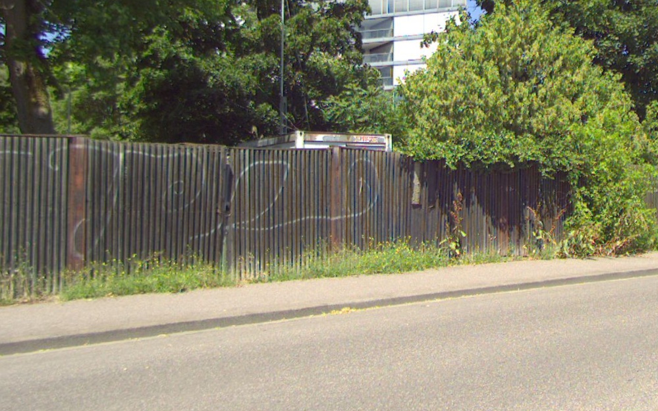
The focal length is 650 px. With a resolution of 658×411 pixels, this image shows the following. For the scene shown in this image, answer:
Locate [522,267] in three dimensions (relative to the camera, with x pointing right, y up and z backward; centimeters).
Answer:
(334, -103, -1092)

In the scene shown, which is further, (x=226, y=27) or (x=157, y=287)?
(x=226, y=27)

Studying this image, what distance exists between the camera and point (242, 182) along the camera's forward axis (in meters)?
10.3

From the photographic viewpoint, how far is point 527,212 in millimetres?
13502

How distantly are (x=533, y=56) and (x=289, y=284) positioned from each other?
10.7m

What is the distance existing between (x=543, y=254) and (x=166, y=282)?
24.4ft

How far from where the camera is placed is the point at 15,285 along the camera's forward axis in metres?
8.84

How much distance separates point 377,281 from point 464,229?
3700 mm

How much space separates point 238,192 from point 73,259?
242cm

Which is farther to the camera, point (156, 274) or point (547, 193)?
point (547, 193)

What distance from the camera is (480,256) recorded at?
12.2 metres

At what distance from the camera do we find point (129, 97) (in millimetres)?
28669

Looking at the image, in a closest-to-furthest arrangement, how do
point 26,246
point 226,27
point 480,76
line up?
1. point 26,246
2. point 480,76
3. point 226,27

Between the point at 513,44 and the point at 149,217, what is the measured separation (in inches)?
430

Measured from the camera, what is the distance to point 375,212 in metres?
11.7

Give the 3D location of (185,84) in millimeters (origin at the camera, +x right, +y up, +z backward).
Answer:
(-6255, 5174, -29591)

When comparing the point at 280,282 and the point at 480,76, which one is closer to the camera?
the point at 280,282

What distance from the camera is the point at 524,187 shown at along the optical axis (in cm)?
1349

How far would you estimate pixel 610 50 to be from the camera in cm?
1956

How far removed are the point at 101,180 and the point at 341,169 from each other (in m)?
3.81

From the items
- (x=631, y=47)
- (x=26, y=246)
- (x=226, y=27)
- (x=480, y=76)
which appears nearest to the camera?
(x=26, y=246)

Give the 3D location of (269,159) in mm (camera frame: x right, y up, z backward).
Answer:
(-925, 705, -10520)

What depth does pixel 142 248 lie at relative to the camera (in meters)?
9.69
